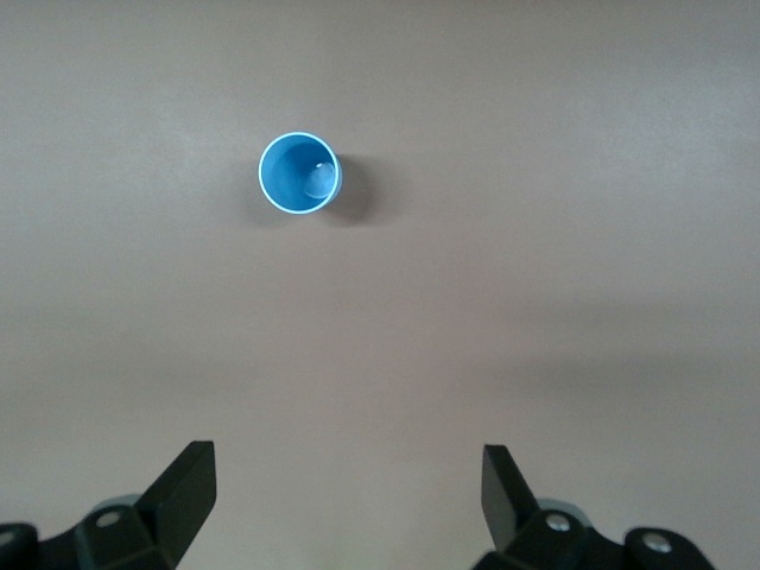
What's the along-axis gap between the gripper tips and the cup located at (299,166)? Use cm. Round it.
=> 39 cm.
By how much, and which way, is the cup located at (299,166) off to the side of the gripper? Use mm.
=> Left 82 mm.
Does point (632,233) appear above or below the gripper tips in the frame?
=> Above.
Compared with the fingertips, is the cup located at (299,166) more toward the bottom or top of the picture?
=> Top.
